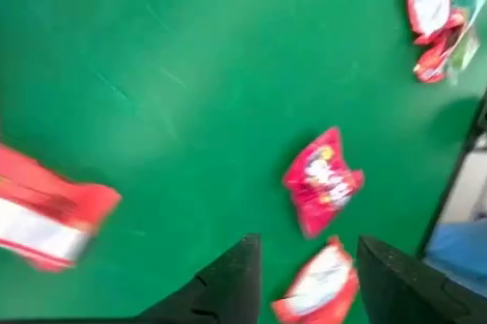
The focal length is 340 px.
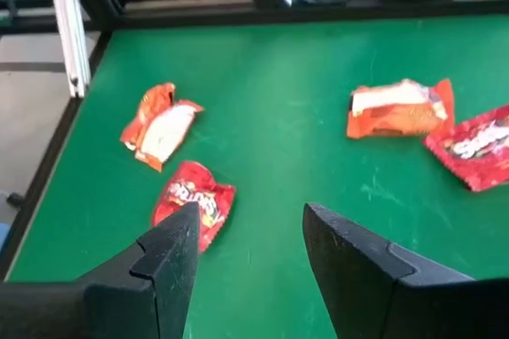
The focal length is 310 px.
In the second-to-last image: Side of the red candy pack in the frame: right.
